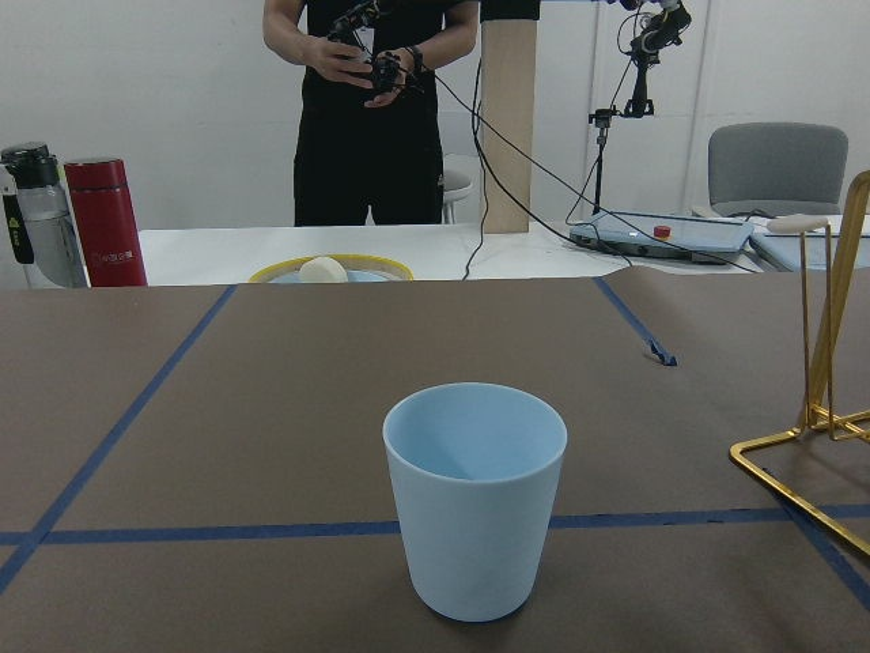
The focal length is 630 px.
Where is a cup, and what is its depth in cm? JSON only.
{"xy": [476, 449], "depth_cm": 30.9}
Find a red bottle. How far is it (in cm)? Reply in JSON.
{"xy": [95, 180], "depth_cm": 72.3}
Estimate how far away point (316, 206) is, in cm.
164.0
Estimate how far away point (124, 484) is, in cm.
37.3
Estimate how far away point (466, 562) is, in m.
0.255
